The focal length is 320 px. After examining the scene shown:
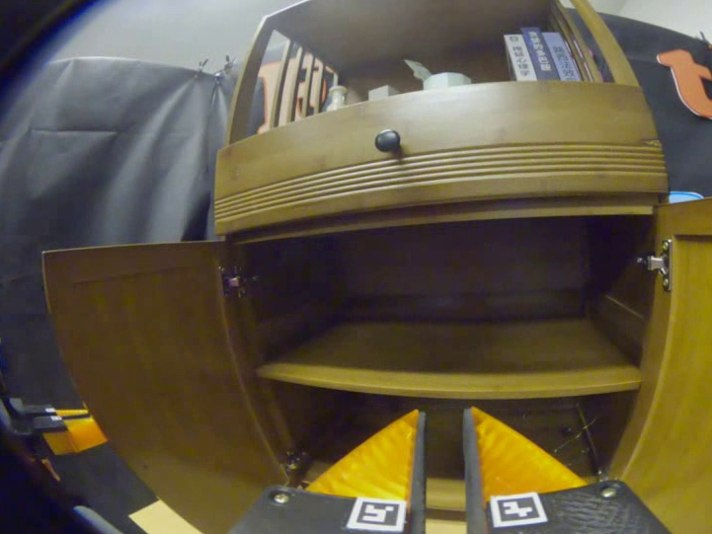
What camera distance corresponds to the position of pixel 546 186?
23.3 centimetres

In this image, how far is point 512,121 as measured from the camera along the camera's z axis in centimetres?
24.2

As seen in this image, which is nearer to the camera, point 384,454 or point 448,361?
point 384,454

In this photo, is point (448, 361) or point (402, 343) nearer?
point (448, 361)

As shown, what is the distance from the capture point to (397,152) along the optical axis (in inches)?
11.40

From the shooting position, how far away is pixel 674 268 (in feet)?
0.578

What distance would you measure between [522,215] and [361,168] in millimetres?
164

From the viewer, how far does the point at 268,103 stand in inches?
32.80

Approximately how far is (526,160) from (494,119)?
0.056 m

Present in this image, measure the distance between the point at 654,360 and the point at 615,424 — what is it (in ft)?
0.601

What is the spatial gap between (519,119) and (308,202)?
233 millimetres

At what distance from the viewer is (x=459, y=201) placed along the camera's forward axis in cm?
27.4

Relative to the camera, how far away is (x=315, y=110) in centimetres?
72.8

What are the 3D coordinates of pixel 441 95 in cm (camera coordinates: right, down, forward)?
(7.3, -19.7, 26.9)

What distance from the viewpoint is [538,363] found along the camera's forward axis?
1.174 ft

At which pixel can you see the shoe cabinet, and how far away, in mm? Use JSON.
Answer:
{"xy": [436, 166], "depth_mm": 275}

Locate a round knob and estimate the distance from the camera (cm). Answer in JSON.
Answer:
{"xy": [387, 141], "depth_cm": 27.8}

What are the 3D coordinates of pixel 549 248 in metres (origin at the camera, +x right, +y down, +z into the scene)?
(0.386, -0.048, 0.555)

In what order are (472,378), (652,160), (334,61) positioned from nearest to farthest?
(652,160) → (472,378) → (334,61)
